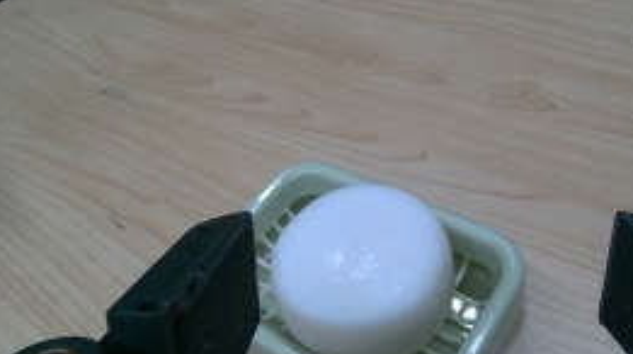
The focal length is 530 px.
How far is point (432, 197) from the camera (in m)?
0.263
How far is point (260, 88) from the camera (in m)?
0.341
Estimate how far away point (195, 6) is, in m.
0.422
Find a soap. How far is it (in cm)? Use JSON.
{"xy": [360, 272], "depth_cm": 17.9}
